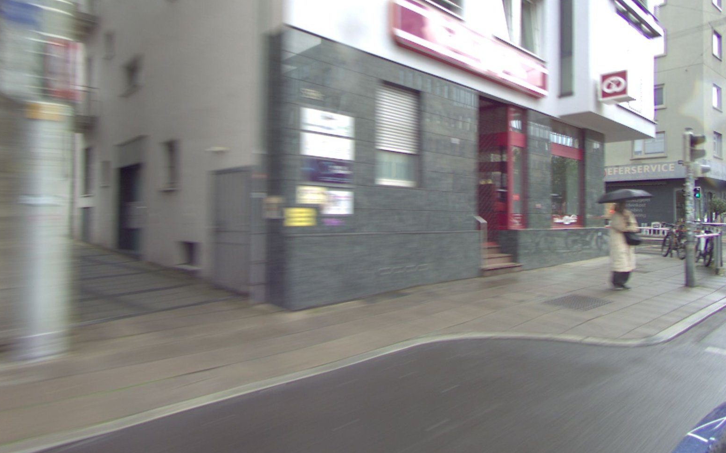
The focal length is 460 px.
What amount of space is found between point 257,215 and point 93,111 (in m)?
10.8

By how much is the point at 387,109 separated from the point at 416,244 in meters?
2.38

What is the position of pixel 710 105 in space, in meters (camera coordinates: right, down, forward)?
(20.74, -7.01, 28.97)

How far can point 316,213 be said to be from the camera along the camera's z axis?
6.93 meters

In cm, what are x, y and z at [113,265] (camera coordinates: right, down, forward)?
(-568, 86, 1019)

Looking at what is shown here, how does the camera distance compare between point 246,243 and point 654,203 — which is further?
point 654,203

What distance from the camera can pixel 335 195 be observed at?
7.21 m

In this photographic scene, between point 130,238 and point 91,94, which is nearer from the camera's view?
point 130,238

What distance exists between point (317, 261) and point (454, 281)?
324cm

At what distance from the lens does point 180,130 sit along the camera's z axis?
928 centimetres

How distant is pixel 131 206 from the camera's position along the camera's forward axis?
12488 millimetres

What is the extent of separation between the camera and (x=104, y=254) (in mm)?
12033

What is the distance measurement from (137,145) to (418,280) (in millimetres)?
7653

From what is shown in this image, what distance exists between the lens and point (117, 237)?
41.2 feet

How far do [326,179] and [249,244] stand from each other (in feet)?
5.19

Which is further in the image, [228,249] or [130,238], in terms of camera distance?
[130,238]

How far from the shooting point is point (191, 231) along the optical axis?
8982 millimetres

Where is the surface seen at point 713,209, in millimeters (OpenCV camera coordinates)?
(22910, -1114, 32043)

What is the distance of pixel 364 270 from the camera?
7.45 m

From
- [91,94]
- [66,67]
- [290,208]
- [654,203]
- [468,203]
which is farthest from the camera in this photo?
[654,203]

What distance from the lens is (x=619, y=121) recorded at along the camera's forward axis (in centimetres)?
1399

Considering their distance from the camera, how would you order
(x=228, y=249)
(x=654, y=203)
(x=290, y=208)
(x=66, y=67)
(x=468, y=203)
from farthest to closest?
(x=654, y=203) → (x=468, y=203) → (x=228, y=249) → (x=290, y=208) → (x=66, y=67)

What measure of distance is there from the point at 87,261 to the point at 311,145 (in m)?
7.35
